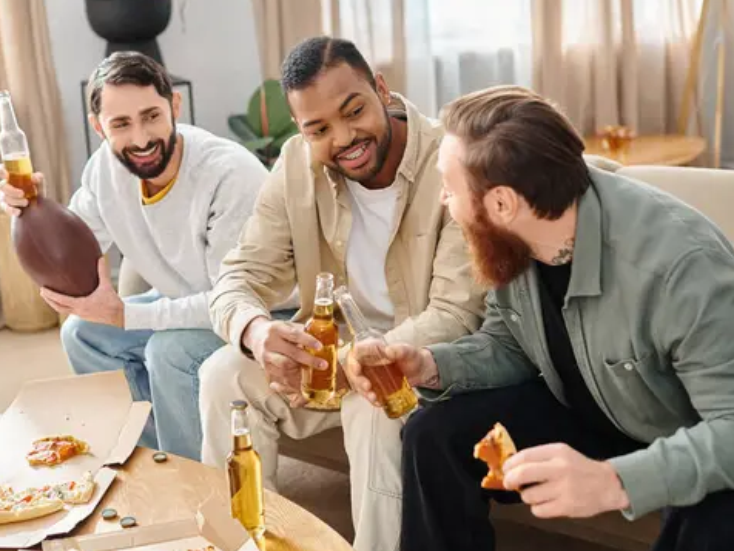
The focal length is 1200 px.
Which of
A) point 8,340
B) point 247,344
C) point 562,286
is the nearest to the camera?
point 562,286

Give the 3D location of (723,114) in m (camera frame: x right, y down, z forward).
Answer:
(1.40, -0.63, 4.72)

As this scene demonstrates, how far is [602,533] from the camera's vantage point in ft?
7.10

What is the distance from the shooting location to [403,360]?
2.00 metres

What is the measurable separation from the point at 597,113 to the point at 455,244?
7.73 ft

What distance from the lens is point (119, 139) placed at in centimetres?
264

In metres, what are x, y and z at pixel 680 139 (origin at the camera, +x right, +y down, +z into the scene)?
(1.12, -0.48, 4.29)

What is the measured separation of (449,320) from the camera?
7.35 feet

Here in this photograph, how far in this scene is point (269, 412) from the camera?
2.35 meters

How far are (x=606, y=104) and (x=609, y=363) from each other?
2.80 meters

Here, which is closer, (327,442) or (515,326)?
(515,326)

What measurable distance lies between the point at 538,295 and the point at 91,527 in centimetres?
79

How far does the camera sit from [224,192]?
268 centimetres

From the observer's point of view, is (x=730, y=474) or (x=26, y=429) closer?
(x=730, y=474)

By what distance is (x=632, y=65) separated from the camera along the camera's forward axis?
447cm

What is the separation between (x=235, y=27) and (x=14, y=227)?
213cm

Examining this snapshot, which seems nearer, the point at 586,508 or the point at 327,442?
the point at 586,508

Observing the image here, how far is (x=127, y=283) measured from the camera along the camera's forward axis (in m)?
2.96

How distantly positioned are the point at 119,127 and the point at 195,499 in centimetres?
103

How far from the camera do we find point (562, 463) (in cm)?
160

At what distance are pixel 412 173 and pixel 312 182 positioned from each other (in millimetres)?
212

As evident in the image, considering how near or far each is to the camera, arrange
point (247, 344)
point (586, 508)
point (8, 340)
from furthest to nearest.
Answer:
point (8, 340) → point (247, 344) → point (586, 508)

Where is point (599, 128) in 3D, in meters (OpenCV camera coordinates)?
(0.86, -0.54, 4.47)
